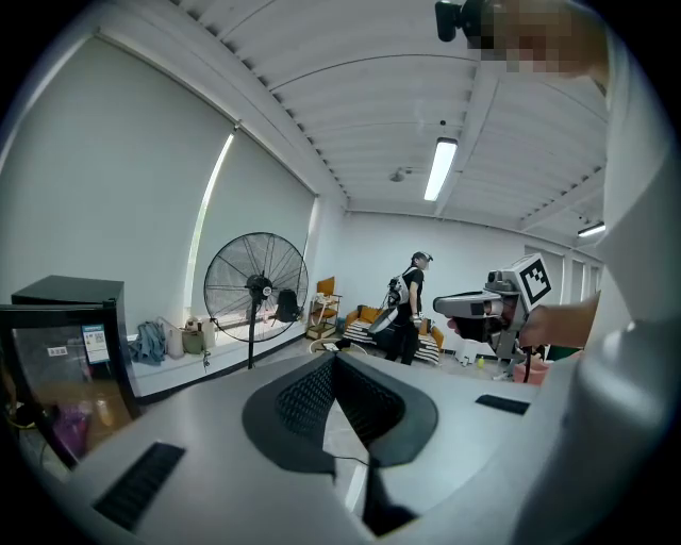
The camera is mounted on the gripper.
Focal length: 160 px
As far as I can tell, the fan at (x=254, y=285) is 3 ft from the camera.
As far as I can tell, pixel (x=445, y=233) is 10 ft from the camera.
The distance of the fan at (x=254, y=285) from pixel (x=434, y=148) is about 8 ft.
The camera's distance to pixel (x=213, y=198) comes out to 4 ft.
Along the camera's viewing axis, pixel (x=434, y=148) is 5 ft out.
The depth of pixel (x=444, y=240) is 10 ft.
